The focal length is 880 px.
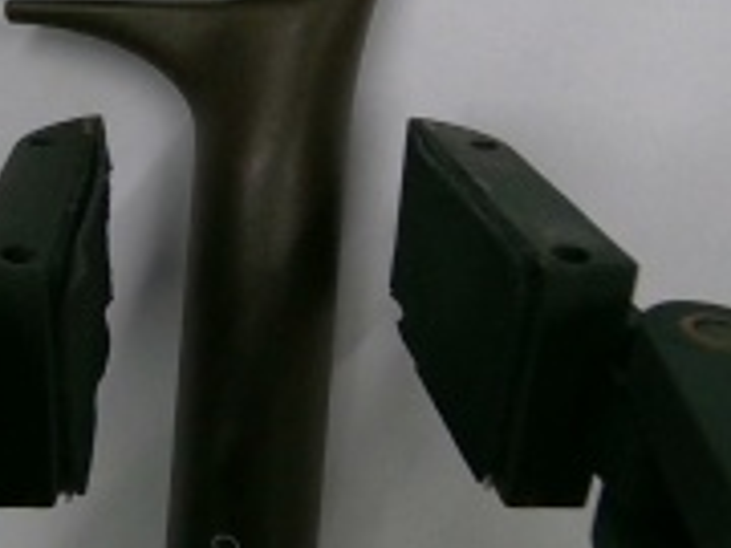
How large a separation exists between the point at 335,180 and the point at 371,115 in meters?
0.02

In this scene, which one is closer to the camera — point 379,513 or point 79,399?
point 79,399

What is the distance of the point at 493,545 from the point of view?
0.402 feet

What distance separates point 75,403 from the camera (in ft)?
0.25

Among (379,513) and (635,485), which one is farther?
(379,513)

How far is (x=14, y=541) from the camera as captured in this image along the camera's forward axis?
0.12m

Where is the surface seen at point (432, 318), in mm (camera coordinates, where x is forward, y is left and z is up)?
(95, -6, -4)

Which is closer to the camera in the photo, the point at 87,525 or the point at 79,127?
the point at 79,127

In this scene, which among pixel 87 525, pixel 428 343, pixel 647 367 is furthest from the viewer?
pixel 87 525

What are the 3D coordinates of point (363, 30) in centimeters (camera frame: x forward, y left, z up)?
(9.6, 0.0, 2.7)

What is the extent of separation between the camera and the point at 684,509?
2.67 inches

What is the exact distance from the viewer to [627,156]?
118 millimetres

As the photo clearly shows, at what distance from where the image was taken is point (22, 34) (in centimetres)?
10.8

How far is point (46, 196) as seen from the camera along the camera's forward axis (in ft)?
0.26

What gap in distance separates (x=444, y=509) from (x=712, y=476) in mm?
60

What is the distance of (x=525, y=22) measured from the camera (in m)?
0.12

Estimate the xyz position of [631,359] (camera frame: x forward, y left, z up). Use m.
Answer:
(0.079, -0.021, -0.007)

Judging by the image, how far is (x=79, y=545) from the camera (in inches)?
4.60

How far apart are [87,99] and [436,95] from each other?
0.149ft

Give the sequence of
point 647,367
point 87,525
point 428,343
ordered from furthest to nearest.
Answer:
1. point 87,525
2. point 428,343
3. point 647,367

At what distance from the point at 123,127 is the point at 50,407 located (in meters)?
0.05

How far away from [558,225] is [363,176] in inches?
1.49

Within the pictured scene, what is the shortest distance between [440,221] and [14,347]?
4.4 centimetres
